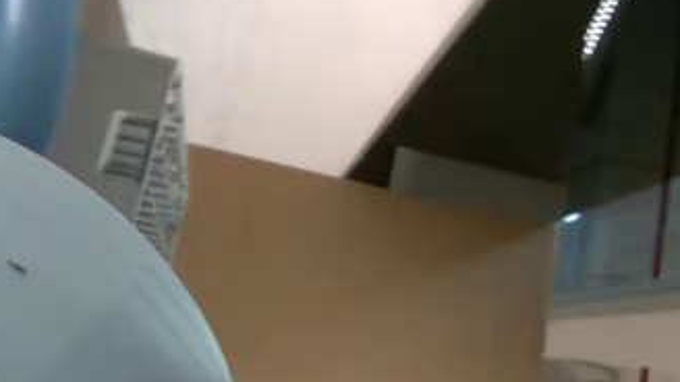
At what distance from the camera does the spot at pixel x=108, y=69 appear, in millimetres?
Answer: 600 millimetres
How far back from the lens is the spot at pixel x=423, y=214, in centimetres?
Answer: 127.7 centimetres
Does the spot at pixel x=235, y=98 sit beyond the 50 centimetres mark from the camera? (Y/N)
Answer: Y
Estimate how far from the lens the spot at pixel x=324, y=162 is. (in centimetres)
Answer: 121.3 centimetres
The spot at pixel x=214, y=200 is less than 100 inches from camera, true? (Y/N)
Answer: Y
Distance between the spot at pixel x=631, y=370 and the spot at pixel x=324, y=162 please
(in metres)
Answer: 1.866 metres
